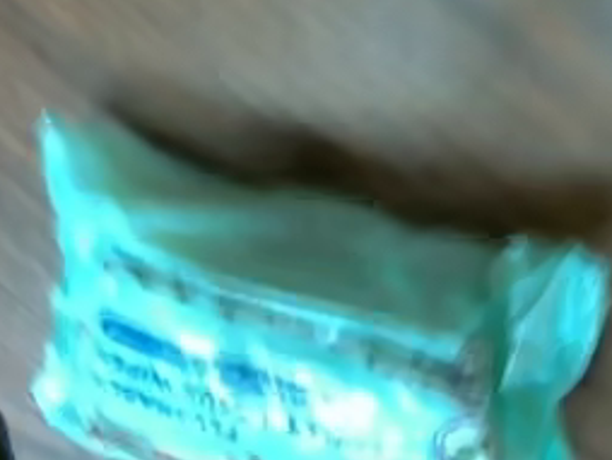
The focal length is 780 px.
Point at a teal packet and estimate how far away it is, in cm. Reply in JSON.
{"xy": [316, 355], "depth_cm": 14.4}
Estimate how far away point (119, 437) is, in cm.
16.4
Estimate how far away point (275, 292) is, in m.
0.146
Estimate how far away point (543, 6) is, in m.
0.153
